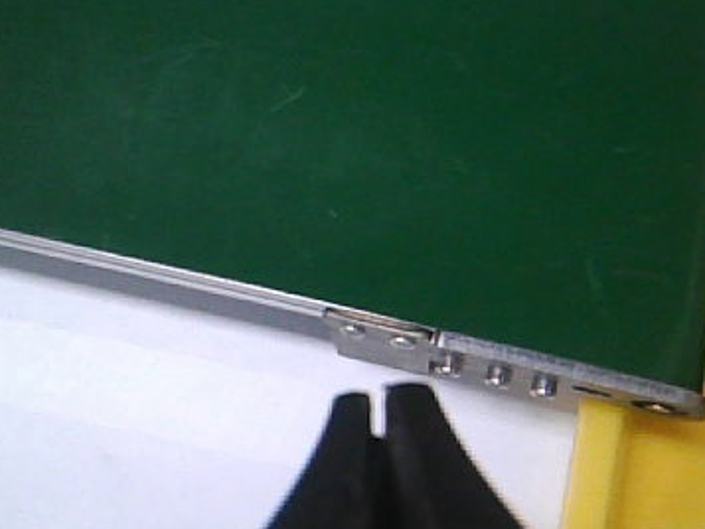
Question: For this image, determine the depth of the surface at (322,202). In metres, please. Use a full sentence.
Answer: The surface at (322,202) sits 0.296 metres from the camera.

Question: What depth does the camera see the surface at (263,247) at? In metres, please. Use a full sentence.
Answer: Measured from the camera, the surface at (263,247) is 0.293 metres away.

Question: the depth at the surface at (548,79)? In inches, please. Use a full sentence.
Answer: From the lens, the surface at (548,79) is about 11.9 inches away.

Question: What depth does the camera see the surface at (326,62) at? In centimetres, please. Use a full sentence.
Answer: The estimated depth of the surface at (326,62) from the camera is 30.7 centimetres.

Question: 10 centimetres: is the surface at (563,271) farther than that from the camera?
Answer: yes

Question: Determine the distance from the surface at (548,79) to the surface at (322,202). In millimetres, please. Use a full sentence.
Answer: The surface at (548,79) and the surface at (322,202) are 81 millimetres apart.

